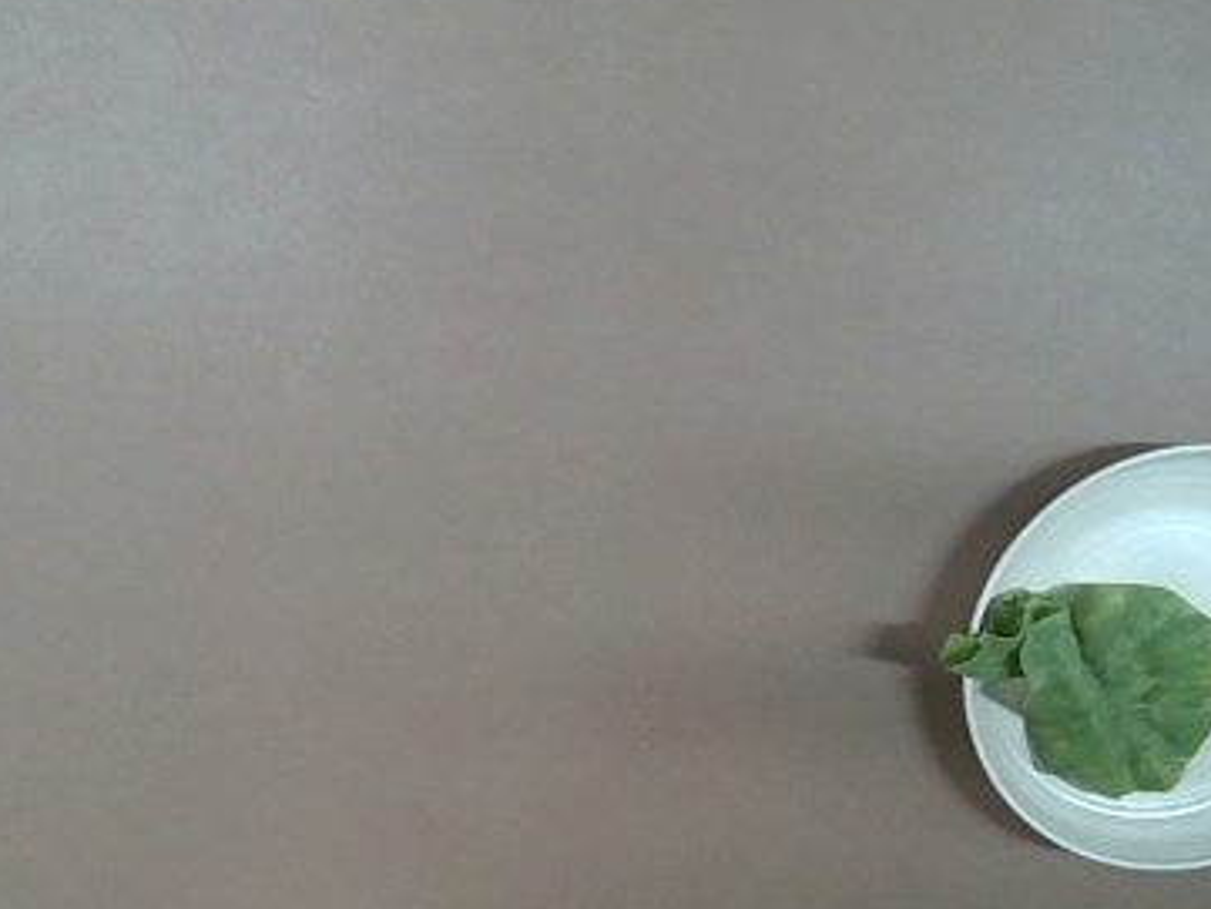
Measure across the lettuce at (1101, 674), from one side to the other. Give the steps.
Real size ≈ 9.0 cm
Opposite edges: (1032, 740), (1181, 600)
Size in pixels = √((1181 − 1032)² + (740 − 600)²) = 204 px
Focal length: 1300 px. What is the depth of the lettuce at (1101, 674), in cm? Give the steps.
Depth = focal length × real size ÷ size in pixels = 1300 × 9.0 ÷ 204 = 57.4 cm
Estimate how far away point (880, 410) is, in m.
0.581
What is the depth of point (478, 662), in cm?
60.8
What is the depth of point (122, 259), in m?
0.574
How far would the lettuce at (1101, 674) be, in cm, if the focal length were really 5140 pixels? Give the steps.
Depth = focal length × real size ÷ size in pixels = 5140 × 9.0 ÷ 204 = 226.8 cm
